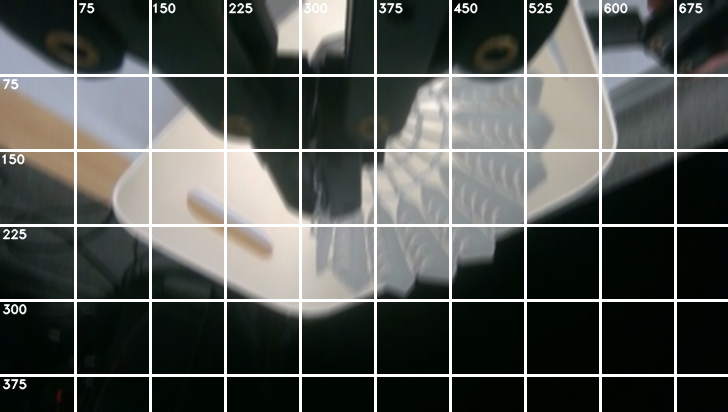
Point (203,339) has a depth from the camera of one hundred twenty-eight centimetres.
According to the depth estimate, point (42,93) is thirty-one centimetres from the camera.
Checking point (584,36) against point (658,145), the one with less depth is point (584,36).
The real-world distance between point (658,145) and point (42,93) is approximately one hundred fifty-four centimetres.
